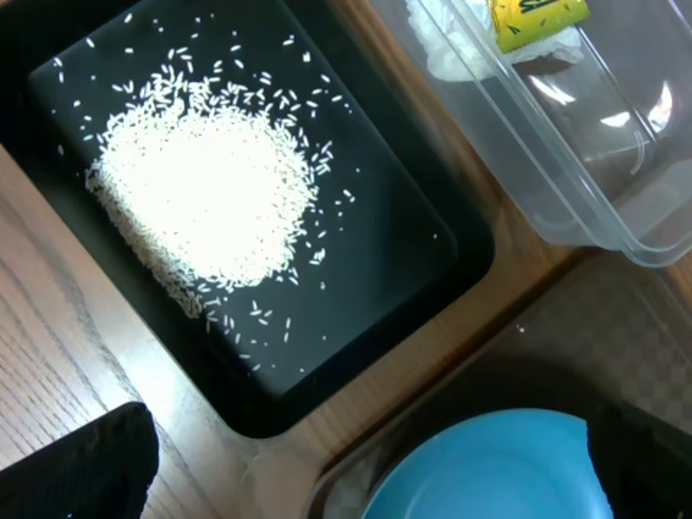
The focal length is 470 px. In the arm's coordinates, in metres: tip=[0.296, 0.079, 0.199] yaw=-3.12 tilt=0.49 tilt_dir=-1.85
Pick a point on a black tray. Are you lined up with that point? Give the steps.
Black tray: at (413, 250)
Where the gripper would land: (317, 317)
Offset right in the image ≈ 0.062 m
Offset up in the image ≈ 0.044 m
Image right, in the arm's axes = (cos(yaw), sin(yaw)) = (cos(-3.12), sin(-3.12)) = (-1.000, -0.022)
Image up, in the arm's axes = (-sin(yaw), cos(yaw)) = (0.022, -1.000)
Move = offset right * image right + offset up * image up = 0.062 * (-1.000, -0.022) + 0.044 * (0.022, -1.000) = (-0.061, -0.045) m
New position = tip + move = (0.296, 0.079) + (-0.061, -0.045) = (0.235, 0.034) m
Length of the move = sqrt((-0.061)^2 + (-0.045)^2) = 0.076 m
Lined up (within 0.02 m)? 0.076 >= 0.02, so no
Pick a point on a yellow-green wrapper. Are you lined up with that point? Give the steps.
Yellow-green wrapper: at (531, 20)
Where the gripper would land: (317, 317)
Offset right in the image ≈ 0.123 m
Offset up in the image ≈ 0.180 m
Image right, in the arm's axes = (cos(yaw), sin(yaw)) = (cos(-3.12), sin(-3.12)) = (-1.000, -0.022)
Image up, in the arm's axes = (-sin(yaw), cos(yaw)) = (0.022, -1.000)
Move = offset right * image right + offset up * image up = 0.123 * (-1.000, -0.022) + 0.180 * (0.022, -1.000) = (-0.119, -0.183) m
New position = tip + move = (0.296, 0.079) + (-0.119, -0.183) = (0.177, -0.104) m
Length of the move = sqrt((-0.119)^2 + (-0.183)^2) = 0.218 m
Lined up (within 0.02 m)? 0.218 >= 0.02, so no
